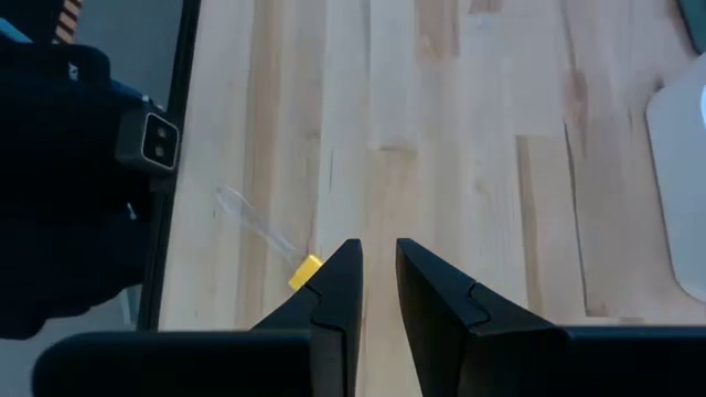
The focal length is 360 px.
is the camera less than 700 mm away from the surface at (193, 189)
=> Yep
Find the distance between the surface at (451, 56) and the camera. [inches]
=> 13.5 in
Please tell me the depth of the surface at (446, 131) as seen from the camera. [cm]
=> 32.8 cm
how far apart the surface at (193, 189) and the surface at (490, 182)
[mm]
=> 274 mm
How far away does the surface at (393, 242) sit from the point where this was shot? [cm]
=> 31.2 cm
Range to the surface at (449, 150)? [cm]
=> 32.4 cm
